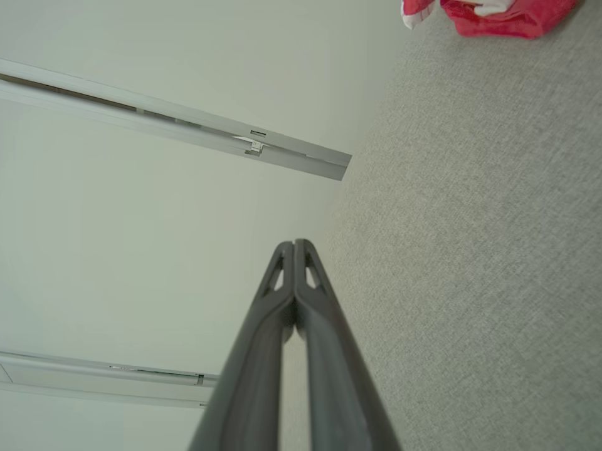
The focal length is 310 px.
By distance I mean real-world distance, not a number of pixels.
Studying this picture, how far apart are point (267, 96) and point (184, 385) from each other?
121.4 cm

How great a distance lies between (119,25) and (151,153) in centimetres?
26.3

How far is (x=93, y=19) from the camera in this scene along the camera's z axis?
0.542m

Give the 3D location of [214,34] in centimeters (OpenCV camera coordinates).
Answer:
(-16.7, -36.9, 57.8)

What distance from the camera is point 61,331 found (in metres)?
1.042

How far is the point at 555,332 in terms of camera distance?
0.142 meters

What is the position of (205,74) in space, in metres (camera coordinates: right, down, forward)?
(-0.196, -0.312, 0.618)

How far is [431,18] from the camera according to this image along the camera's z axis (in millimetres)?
302

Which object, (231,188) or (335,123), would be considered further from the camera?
(231,188)

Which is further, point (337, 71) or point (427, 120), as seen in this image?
point (337, 71)

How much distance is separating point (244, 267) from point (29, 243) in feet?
2.043

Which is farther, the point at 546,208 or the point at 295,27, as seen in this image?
the point at 295,27

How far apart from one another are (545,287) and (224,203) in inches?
28.88

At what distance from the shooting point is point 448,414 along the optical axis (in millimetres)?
186

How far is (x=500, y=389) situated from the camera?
16.1 centimetres

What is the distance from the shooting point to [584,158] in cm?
14.5

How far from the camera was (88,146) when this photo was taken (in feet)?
2.250
